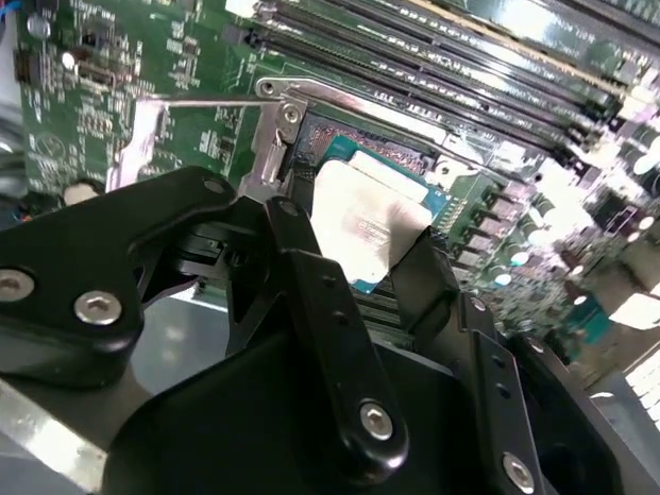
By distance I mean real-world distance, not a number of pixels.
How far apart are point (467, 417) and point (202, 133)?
6.05 inches

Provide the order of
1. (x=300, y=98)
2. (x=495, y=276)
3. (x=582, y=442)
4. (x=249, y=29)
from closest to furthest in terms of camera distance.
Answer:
(x=582, y=442) < (x=249, y=29) < (x=300, y=98) < (x=495, y=276)

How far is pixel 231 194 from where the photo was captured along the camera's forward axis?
0.105 m

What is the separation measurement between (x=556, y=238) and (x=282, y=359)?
184 mm

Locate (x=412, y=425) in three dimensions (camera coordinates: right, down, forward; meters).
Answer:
(0.014, 0.031, 0.073)

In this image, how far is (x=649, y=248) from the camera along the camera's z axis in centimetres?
19.9

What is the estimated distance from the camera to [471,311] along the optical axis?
0.375 ft

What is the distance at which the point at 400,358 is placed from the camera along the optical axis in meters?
0.087

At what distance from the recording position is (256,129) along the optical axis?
0.585 feet

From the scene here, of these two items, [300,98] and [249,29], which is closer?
[249,29]

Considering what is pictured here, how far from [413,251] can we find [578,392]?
0.069 meters

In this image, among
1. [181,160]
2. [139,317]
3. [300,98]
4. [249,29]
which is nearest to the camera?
[139,317]

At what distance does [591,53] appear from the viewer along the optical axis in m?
0.157

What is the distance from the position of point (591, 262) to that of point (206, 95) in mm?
204

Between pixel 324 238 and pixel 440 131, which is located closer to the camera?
pixel 324 238

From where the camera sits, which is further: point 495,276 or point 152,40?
point 495,276

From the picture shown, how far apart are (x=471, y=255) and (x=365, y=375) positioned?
0.509ft

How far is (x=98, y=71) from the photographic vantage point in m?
0.156

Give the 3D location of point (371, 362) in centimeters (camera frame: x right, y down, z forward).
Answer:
(0.7, 2.0, 7.2)

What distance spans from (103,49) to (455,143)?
146 mm

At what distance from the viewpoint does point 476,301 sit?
4.79 inches

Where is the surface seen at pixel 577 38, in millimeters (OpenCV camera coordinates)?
(92, -77, 153)

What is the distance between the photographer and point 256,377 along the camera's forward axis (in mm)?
67
